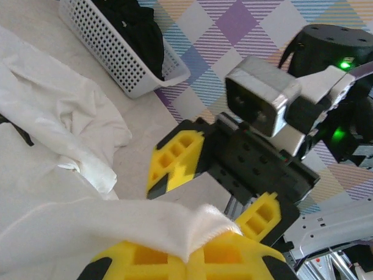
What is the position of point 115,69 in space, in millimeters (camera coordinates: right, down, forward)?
(-170, -167, 567)

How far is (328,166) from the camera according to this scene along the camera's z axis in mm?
667

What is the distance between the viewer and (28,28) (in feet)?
1.543

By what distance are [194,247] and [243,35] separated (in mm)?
703

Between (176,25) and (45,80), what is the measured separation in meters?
0.444

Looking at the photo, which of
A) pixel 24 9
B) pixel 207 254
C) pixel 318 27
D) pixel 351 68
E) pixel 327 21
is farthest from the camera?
pixel 327 21

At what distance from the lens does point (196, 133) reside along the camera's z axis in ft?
0.644

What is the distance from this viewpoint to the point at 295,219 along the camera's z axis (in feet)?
0.507

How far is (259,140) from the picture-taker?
0.630 ft

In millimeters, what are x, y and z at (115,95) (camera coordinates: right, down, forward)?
(-166, -105, 561)

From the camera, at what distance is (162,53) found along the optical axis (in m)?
0.679

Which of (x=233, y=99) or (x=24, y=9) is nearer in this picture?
(x=233, y=99)

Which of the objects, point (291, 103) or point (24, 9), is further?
point (24, 9)

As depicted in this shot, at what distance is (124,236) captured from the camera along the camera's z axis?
0.075 m

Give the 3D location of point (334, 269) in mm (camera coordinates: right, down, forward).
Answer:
(619, 543, 999)

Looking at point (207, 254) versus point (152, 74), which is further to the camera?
point (152, 74)

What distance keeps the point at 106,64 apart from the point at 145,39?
0.443 feet

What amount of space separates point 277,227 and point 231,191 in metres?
0.073

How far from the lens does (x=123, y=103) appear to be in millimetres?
565

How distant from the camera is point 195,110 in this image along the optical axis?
77.6 centimetres

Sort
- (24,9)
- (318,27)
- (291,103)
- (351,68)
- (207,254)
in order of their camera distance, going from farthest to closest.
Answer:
(24,9)
(318,27)
(351,68)
(291,103)
(207,254)

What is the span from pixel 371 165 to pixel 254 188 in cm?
13.5

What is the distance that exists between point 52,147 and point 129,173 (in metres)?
0.162
